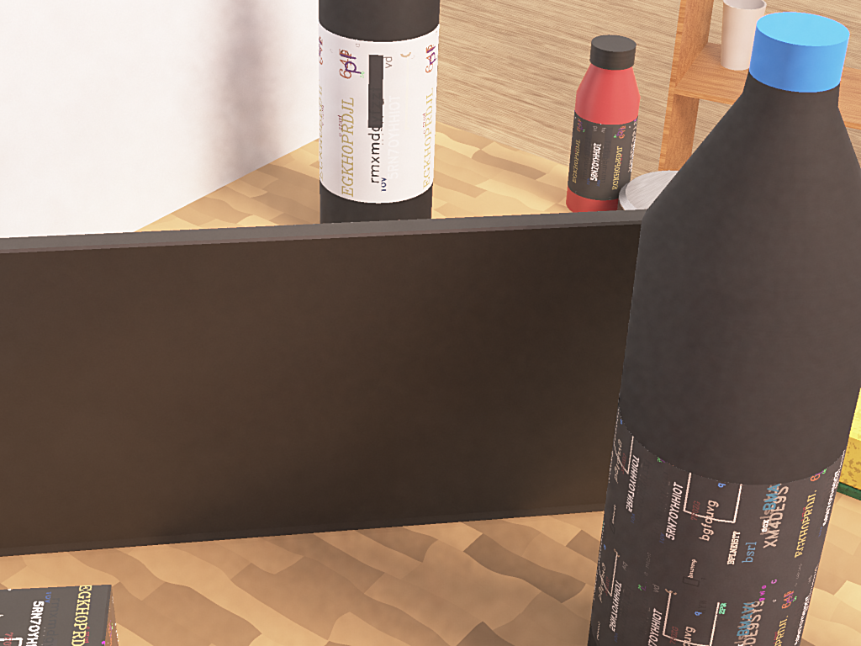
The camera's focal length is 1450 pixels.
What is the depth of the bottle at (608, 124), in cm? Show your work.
Physical size ≈ 4.2 cm
Opposite edges: (574, 121), (636, 128)
Size in the image = sqrt((636 - 574)^2 + (128 - 121)^2) = 62 px
Depth = focal length * physical size / size in the image = 1450 * 4.2 / 62 = 98.2 cm
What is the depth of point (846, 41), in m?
0.47
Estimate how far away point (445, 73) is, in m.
3.04
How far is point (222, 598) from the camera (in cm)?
68.4
